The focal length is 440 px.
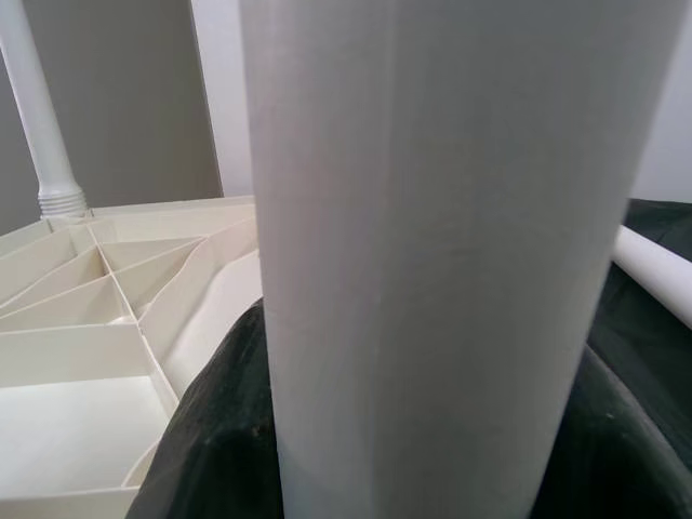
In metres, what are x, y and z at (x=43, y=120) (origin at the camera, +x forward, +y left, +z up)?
(0.533, 0.371, 0.164)

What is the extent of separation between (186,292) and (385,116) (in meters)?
0.32

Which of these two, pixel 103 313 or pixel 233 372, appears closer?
pixel 233 372

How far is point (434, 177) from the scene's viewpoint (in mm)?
51

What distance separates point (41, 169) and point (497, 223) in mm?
619

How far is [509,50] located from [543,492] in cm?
5.8

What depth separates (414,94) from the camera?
48mm

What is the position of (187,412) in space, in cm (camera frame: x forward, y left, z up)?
(6.0, 2.2, -2.2)

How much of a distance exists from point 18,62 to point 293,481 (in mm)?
644

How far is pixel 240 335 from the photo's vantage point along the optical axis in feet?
0.23

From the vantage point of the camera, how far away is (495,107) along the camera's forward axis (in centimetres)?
4.8

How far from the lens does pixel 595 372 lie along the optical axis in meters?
0.06

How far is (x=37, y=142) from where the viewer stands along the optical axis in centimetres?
53.1

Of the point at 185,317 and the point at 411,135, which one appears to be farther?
the point at 185,317

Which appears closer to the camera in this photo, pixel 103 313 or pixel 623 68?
pixel 623 68

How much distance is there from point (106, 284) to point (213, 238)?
0.373 feet

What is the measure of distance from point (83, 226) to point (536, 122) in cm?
44.8

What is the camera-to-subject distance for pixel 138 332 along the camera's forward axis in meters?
0.26

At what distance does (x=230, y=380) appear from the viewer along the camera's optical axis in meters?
0.06

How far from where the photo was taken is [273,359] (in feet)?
0.20

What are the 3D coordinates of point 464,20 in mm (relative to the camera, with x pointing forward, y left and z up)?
(45, -12, 24)
